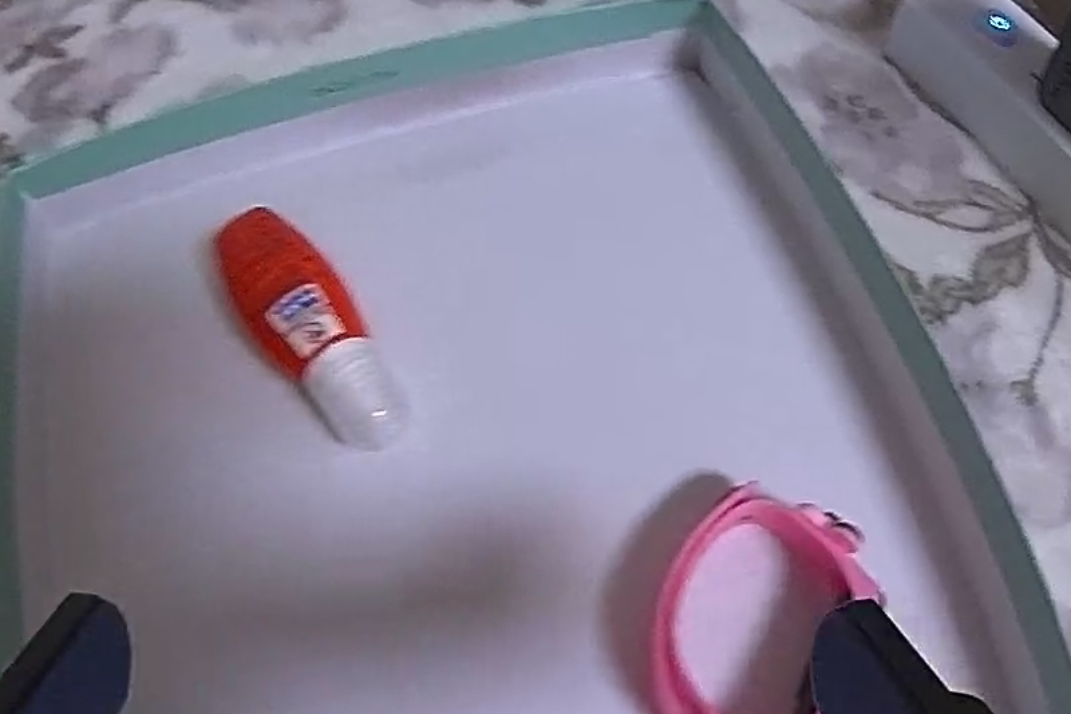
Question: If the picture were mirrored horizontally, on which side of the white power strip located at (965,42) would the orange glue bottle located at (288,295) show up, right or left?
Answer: Right

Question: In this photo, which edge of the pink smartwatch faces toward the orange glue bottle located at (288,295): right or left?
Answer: Left

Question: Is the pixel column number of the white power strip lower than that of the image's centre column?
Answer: No

